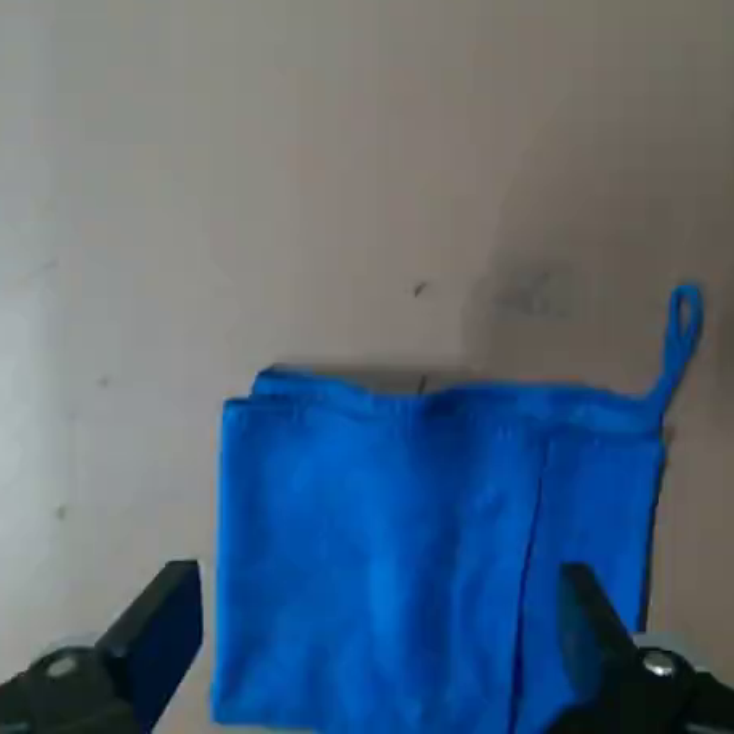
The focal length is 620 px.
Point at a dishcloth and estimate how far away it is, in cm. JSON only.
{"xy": [438, 544], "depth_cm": 23.9}
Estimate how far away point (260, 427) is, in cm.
23.0
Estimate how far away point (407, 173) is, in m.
0.221
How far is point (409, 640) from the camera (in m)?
0.244
